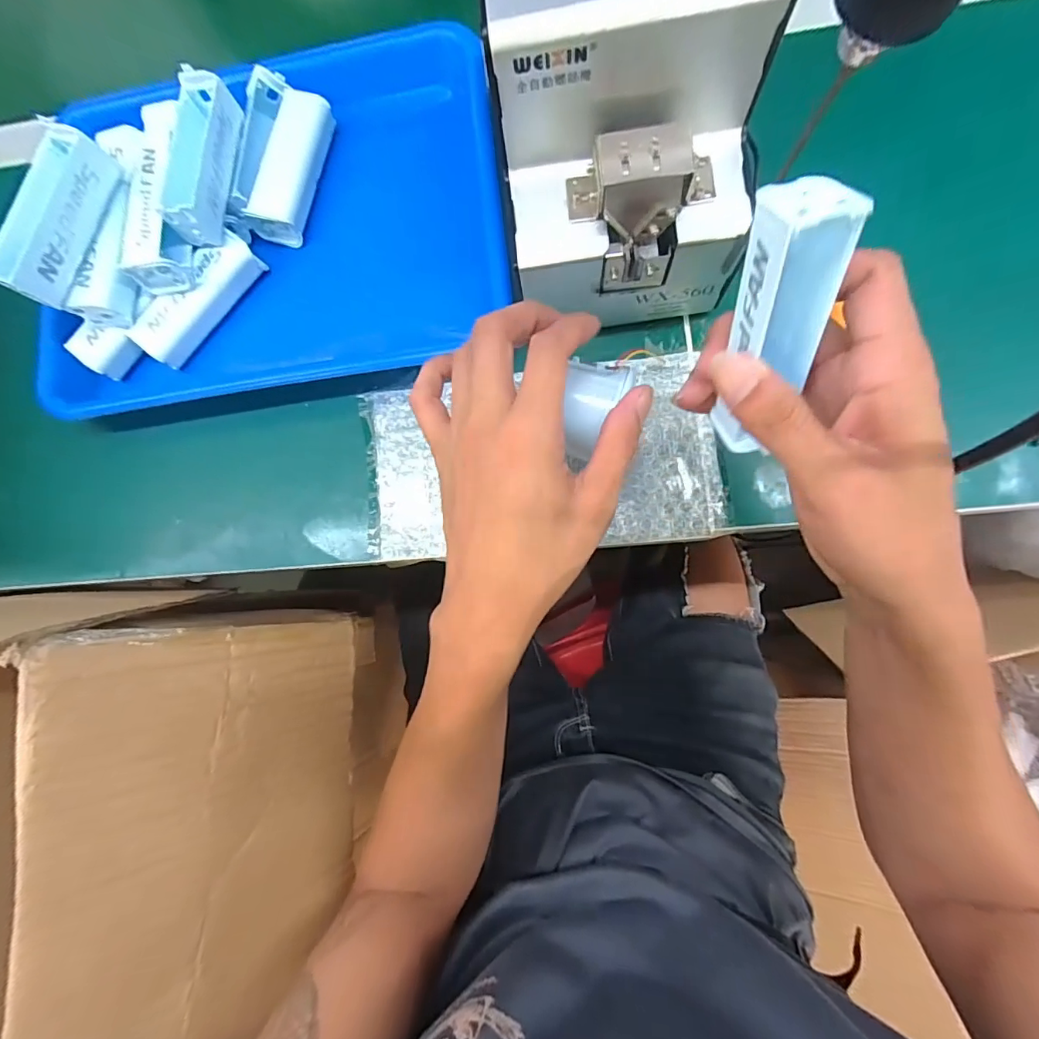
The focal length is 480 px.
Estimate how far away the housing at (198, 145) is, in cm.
31.7
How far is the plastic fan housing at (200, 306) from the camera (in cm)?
33.7
